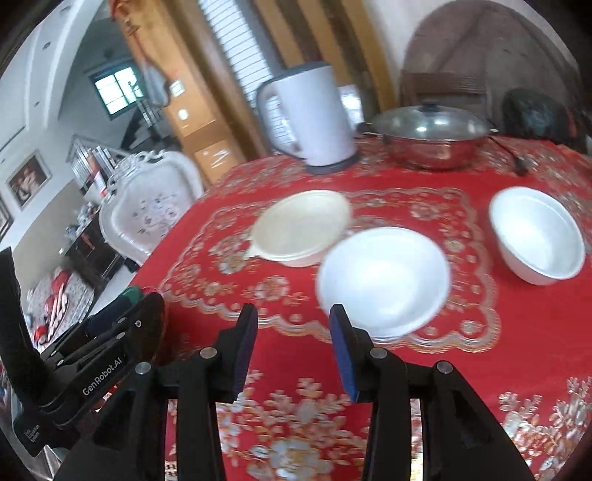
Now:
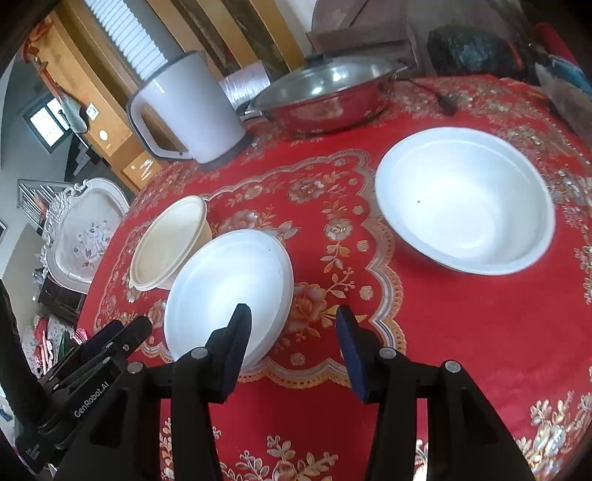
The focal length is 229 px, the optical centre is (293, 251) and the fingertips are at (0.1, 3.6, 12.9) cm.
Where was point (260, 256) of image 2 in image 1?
[423, 252]
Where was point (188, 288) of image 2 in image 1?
[343, 265]
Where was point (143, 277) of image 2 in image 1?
[270, 250]
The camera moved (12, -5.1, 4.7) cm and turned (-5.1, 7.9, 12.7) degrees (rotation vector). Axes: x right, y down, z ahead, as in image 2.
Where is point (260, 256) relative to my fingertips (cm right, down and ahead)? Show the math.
Match in image 1: (423, 252)
Lens distortion: too large to triangulate
Depth by eye ~ 19.3 cm
Right of the camera = (x - centre x) * depth / focal length = (260 - 293) * 19.3 / 229 = -2.8 cm
Down from the camera = (y - centre y) * depth / focal length = (256 - 251) * 19.3 / 229 = 0.4 cm
Offset = (right, down, depth) - fingertips = (-2.8, 0.4, 19.3) - (0.1, 3.6, 12.9) = (-2.9, -3.2, 6.4) cm
Between the fingers? no
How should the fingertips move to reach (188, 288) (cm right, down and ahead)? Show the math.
Match in image 1: (343, 265)
Lens distortion: too large to triangulate
Depth by eye ~ 20.6 cm
Right of the camera ~ -10.4 cm
Down from the camera ~ 3.6 cm
Offset = (right, down, depth) - fingertips = (-10.4, 3.6, 20.6) - (0.1, 3.6, 12.9) = (-10.5, 0.0, 7.7) cm
Between the fingers? no
